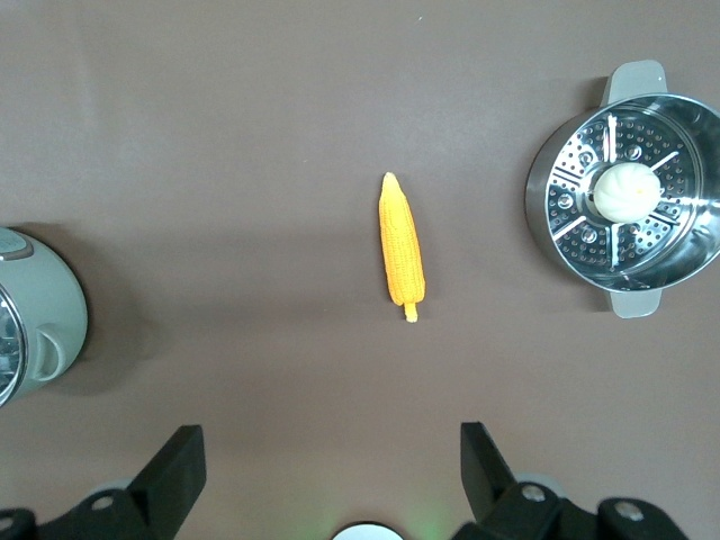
the spot at pixel (206, 212) observed depth (mm):
617
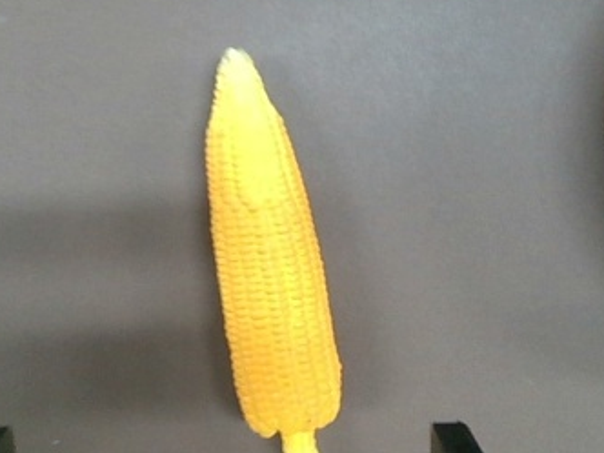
the spot at pixel (233, 0) observed depth (mm):
328
